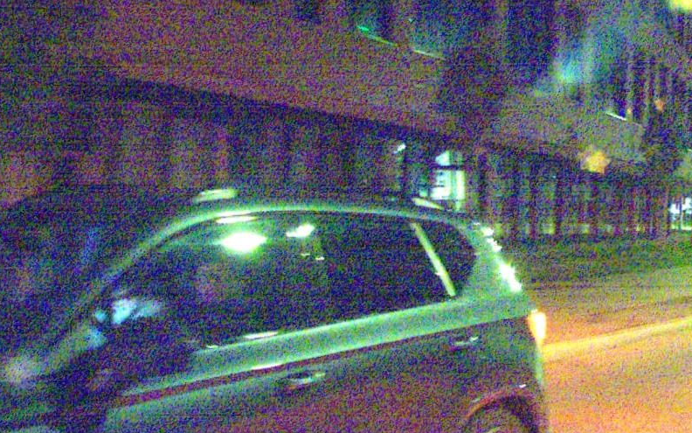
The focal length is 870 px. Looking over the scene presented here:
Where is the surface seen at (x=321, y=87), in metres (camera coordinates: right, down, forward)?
(-0.53, -2.53, 17.63)

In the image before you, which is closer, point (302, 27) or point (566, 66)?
point (302, 27)

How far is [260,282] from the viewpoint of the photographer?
3.41 meters

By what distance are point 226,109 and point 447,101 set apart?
4.55 m

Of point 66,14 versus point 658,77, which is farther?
point 658,77

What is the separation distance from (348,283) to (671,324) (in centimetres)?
937

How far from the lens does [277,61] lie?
1665cm

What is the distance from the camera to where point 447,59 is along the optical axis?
58.3 feet

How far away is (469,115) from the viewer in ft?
58.2

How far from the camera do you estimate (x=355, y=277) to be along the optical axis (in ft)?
10.6

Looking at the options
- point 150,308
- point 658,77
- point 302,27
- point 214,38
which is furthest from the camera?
point 658,77

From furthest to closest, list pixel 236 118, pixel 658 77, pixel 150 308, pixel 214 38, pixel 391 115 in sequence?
pixel 658 77
pixel 391 115
pixel 236 118
pixel 214 38
pixel 150 308

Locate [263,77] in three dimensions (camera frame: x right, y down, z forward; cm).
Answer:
(-159, -253, 1634)

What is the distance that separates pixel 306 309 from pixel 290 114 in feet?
50.7

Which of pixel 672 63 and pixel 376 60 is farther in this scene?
pixel 672 63

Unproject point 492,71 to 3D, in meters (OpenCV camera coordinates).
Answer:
(2.83, -2.77, 17.73)

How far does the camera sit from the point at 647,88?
34.9 m

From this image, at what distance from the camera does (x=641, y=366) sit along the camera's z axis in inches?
359

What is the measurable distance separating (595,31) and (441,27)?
9.28m

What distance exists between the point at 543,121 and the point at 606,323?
15568 millimetres

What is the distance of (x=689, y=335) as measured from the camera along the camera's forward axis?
37.1 ft

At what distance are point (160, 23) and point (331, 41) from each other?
4508 mm

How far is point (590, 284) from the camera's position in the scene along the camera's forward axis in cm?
1623
